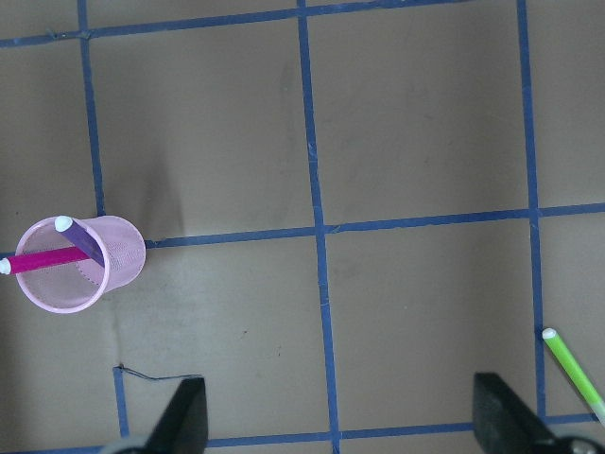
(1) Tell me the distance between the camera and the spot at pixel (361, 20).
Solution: 18.6 in
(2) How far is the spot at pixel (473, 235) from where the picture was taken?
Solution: 19.1 in
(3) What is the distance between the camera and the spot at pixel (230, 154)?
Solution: 19.2 in
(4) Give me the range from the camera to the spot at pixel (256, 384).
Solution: 19.9 in
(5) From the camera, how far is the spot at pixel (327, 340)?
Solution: 19.6 in
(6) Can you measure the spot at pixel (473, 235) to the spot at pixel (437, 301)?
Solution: 3.3 in
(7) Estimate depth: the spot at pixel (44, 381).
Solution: 20.2 in
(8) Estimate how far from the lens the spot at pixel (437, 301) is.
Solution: 19.4 in
